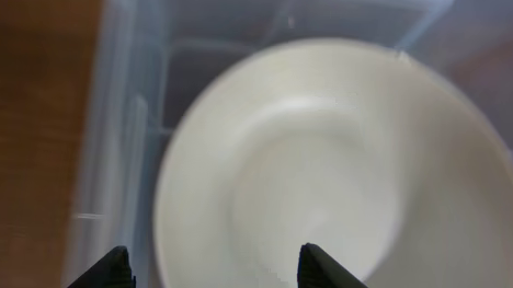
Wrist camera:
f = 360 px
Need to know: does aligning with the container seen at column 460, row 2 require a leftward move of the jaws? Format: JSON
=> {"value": false}
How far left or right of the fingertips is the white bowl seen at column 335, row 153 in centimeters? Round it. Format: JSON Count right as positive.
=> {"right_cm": 8}
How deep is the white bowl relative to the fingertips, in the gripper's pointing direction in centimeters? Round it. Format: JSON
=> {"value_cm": 15}
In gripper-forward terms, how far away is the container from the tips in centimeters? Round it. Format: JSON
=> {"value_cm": 15}
